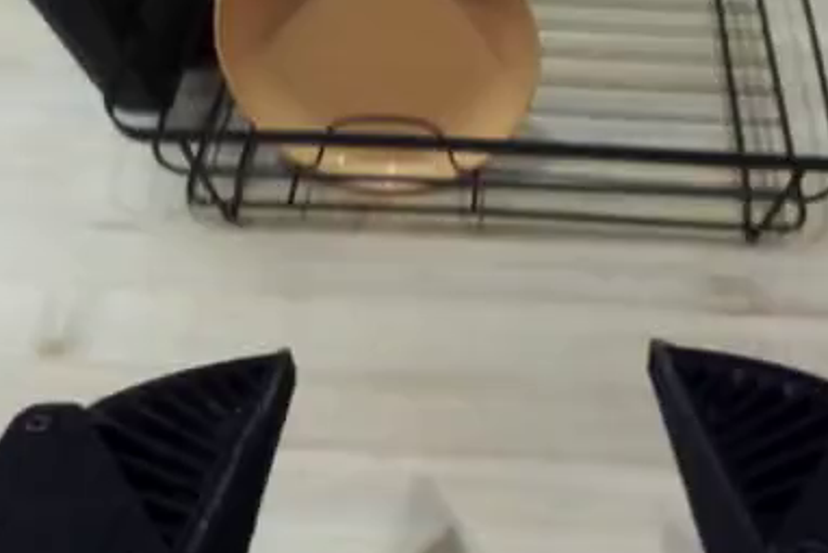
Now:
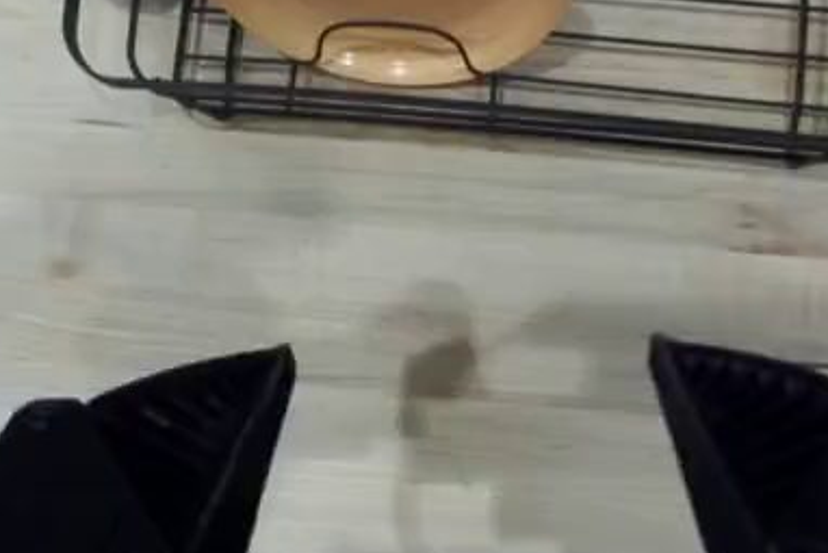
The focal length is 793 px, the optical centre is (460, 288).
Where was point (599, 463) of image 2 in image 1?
[600, 521]
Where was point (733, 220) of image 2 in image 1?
[705, 288]
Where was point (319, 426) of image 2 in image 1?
[305, 491]
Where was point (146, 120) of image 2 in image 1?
[157, 225]
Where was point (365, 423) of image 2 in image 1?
[349, 489]
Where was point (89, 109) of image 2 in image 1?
[107, 217]
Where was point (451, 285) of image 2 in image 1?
[439, 352]
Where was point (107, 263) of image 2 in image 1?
[100, 343]
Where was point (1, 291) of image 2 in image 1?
out of view
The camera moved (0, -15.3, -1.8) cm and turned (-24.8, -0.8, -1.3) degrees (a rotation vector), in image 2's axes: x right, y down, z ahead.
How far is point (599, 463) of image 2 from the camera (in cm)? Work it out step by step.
Same point in image 1: (600, 521)
Lens distortion: small
With the camera's turn undone = (600, 521) rotated by (24.8, 0.8, 1.3) degrees = (606, 174)
Parallax in y = 174 - 463 = -289 px
Pixels from centre = 174 - 288 = -114 px
Depth = (focal length * move down - pixels from centre * move ahead) / parallax = (793 * (-15.3) - (-114) * (-1.8)) / (-289) = (-12132.9 - 205.2) / (-289) = -12338.1 / (-289) = 42.7 cm
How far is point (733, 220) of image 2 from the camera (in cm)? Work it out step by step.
Same point in image 1: (705, 288)
Lens distortion: small
With the camera's turn undone = (705, 288) rotated by (24.8, 0.8, 1.3) degrees = (747, -73)
Parallax in y = -73 - 220 = -293 px
Pixels from centre = -73 - 288 = -361 px
Depth = (focal length * move down - pixels from centre * move ahead) / parallax = (793 * (-15.3) - (-361) * (-1.8)) / (-293) = (-12132.9 - 649.8) / (-293) = -12782.7 / (-293) = 43.6 cm
